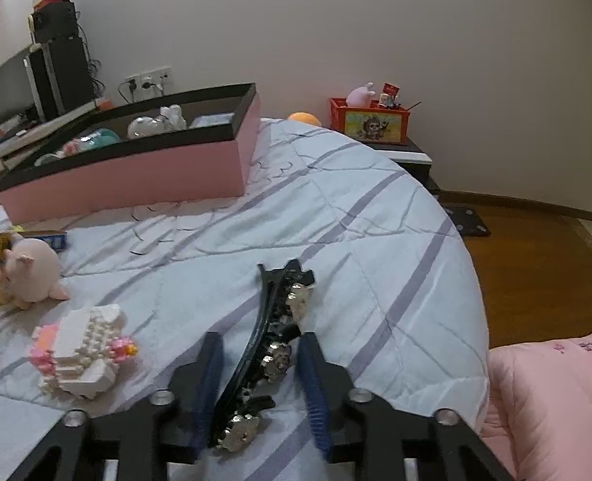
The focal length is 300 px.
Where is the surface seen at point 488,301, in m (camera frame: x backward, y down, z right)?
(-1.019, 0.226, 0.801)

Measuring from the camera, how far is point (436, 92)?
1251mm

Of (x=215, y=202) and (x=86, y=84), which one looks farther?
(x=86, y=84)

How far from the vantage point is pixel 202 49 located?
3.598 ft

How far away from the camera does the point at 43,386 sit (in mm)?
83

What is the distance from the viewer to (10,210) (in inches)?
8.21

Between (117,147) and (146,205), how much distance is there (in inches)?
2.16

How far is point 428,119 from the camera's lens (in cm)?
134.0

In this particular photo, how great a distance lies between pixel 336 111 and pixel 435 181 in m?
0.763

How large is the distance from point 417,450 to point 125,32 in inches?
63.35

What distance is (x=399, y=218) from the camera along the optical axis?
19.2 cm

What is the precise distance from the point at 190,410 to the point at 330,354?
0.062 meters

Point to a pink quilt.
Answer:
(569,419)

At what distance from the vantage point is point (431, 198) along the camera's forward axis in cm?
22.1

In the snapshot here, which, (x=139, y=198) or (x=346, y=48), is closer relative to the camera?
(x=139, y=198)

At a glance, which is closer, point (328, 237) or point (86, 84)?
point (328, 237)

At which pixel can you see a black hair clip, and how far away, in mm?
(265, 347), 104 mm

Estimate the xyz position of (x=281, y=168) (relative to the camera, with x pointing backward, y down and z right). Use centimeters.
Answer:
(-25.7, -6.3, -1.2)

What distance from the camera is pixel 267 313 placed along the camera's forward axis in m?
0.114
